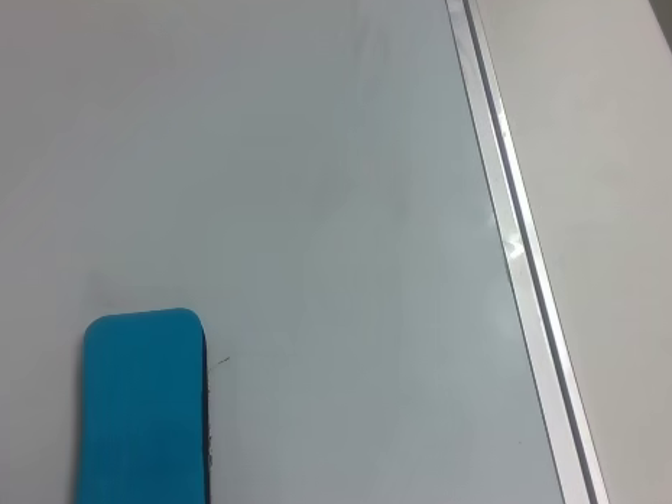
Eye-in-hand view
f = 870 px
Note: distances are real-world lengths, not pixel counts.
point-to-point distance the spot at (353, 127)–the spot at (227, 228):
100 mm
estimated 3D distance, the spot at (510, 267) to the spot at (461, 136):
94 mm
the spot at (461, 136) camera depth:
499 mm
range to the spot at (227, 228):
460 mm
camera depth of the spot at (427, 12):
565 mm
viewer distance to the spot at (483, 399):
401 mm
